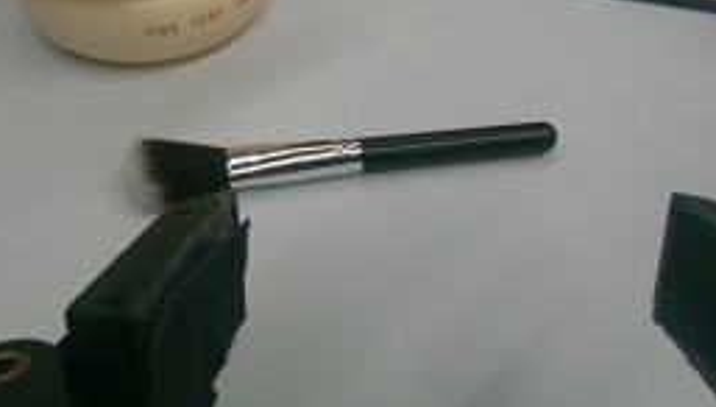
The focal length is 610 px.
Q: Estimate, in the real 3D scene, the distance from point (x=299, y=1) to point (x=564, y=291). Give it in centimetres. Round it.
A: around 18 cm
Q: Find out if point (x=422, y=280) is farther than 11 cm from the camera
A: yes
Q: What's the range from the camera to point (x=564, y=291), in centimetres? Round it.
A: around 19 cm
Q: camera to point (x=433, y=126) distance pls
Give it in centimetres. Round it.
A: around 24 cm
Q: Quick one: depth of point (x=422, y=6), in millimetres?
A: around 286 mm
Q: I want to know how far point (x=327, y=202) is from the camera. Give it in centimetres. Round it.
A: around 21 cm
